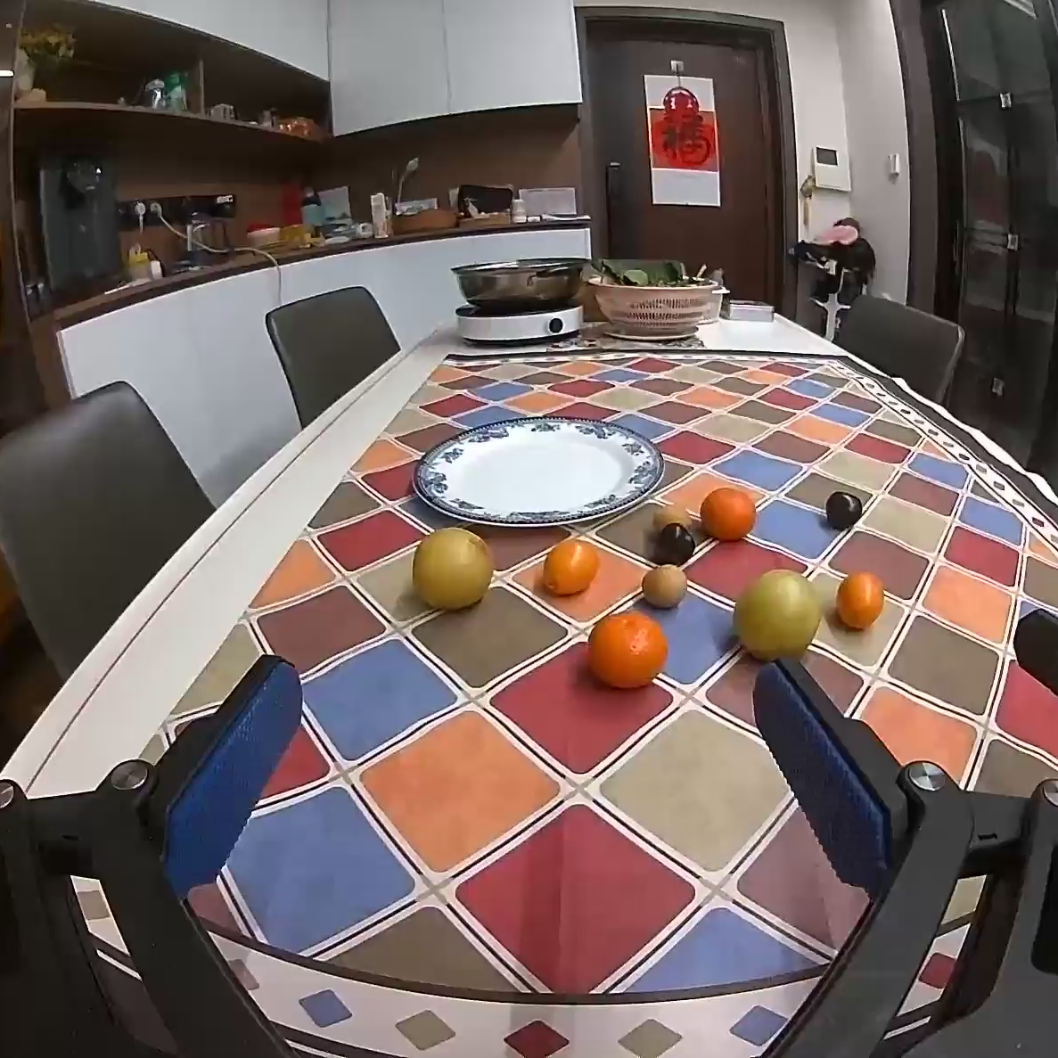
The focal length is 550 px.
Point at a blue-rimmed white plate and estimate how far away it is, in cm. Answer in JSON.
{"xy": [521, 472], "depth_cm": 48.5}
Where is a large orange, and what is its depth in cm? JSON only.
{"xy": [625, 645], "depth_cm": 25.0}
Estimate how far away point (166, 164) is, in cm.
119.1
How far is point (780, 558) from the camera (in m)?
0.348
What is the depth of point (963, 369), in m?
1.532
